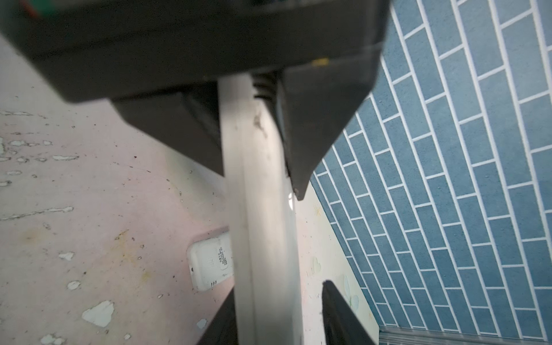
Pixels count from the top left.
In camera coordinates, the spot at 80,233 has a depth of 0.17 m.
Of the spot at 58,242 and the spot at 423,172, the one in front from the camera's view is the spot at 58,242.
Seen from the camera, the spot at 510,235 lies at a depth of 0.42 m.
The distance from the camera to the spot at 387,306 is 0.65 m.
The spot at 404,271 lies at roughly 0.57 m from the camera.
The range from the camera to the spot at 441,243 is 0.49 m.
